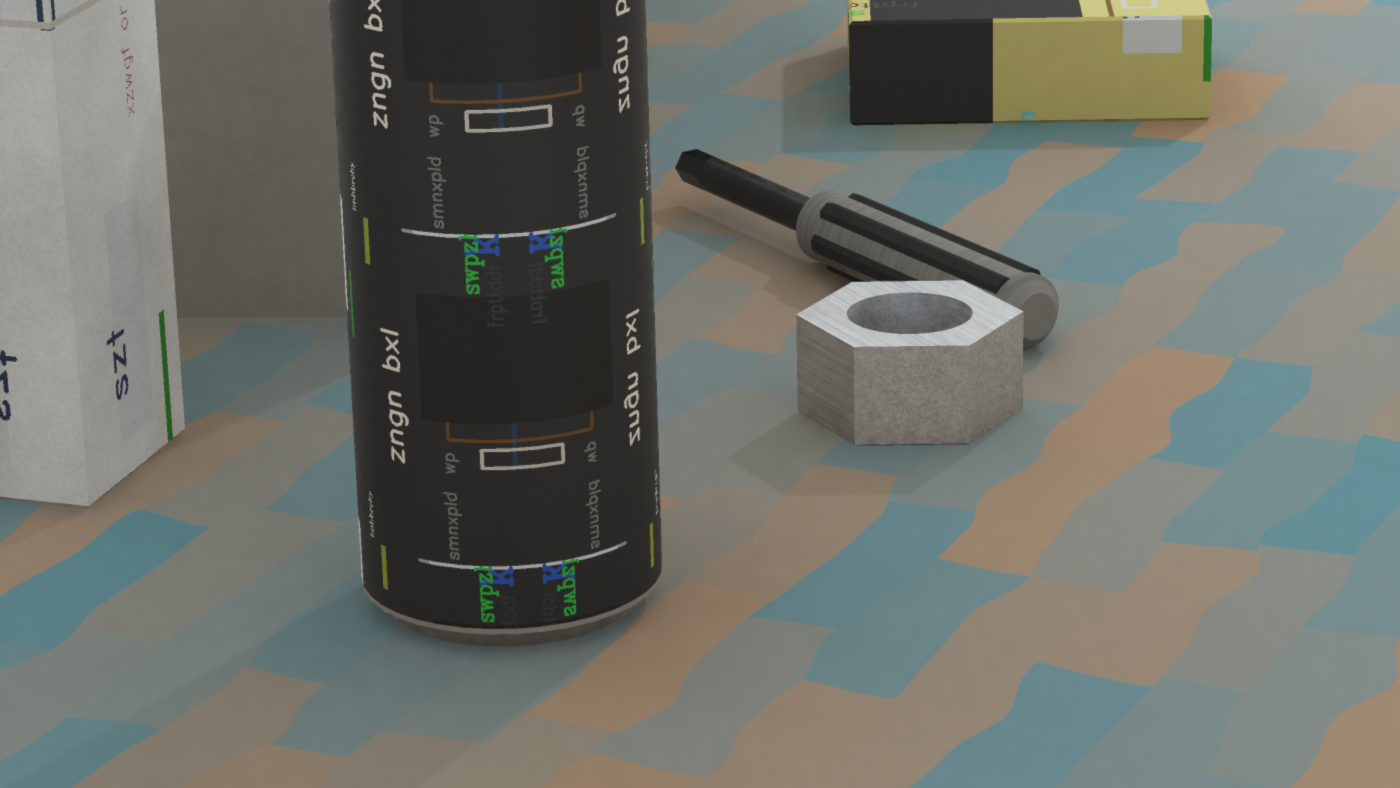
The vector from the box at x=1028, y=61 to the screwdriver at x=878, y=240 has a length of 0.14 m.
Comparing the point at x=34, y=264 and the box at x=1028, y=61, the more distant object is the box at x=1028, y=61.
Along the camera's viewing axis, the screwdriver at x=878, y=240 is 0.88 m out.
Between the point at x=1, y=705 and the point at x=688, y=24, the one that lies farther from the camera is the point at x=688, y=24.
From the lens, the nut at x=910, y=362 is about 0.80 m away.
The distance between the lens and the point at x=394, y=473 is 0.71 m.
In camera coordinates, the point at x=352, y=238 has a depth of 0.70 m.
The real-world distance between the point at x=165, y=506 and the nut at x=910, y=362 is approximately 0.14 m.
